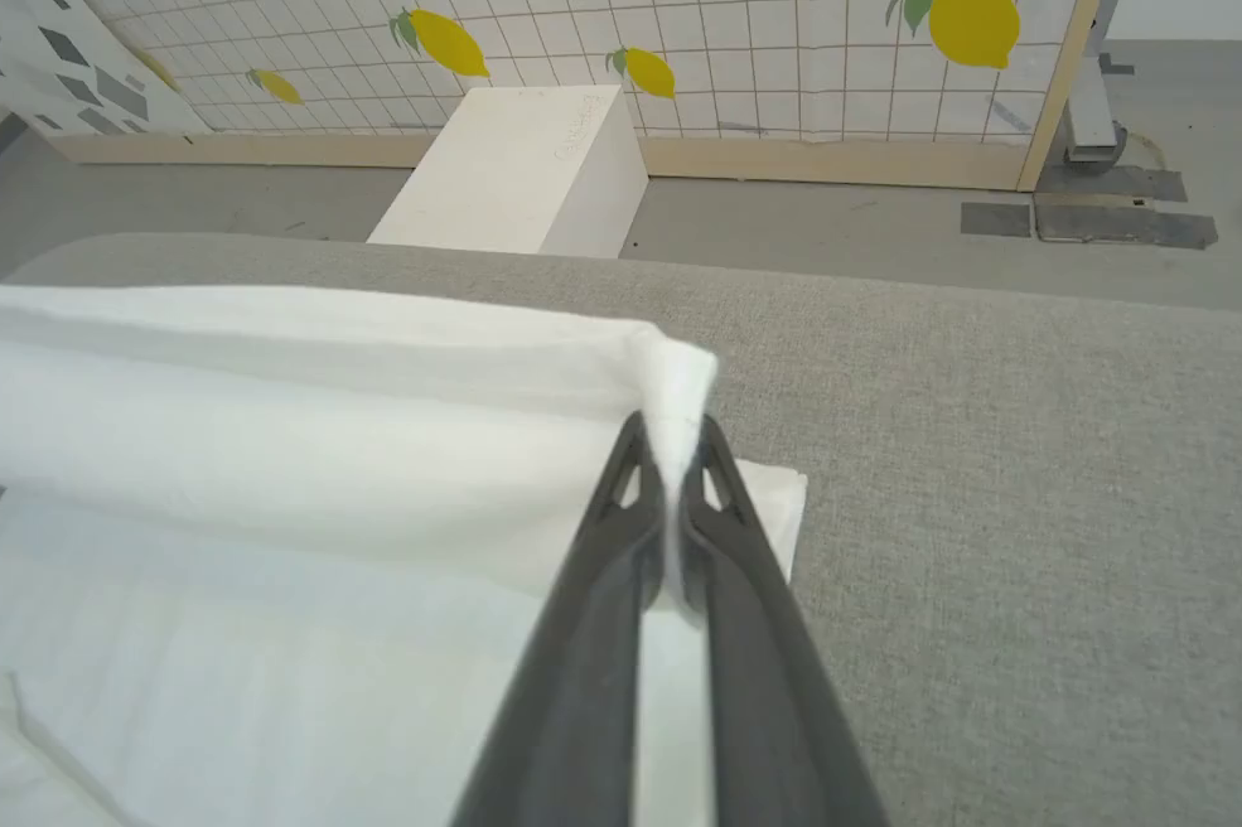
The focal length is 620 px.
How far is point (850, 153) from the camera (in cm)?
72.2
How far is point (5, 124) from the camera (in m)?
1.445
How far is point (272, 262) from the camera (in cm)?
35.6
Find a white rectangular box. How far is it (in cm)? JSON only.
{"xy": [527, 182], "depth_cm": 67.4}
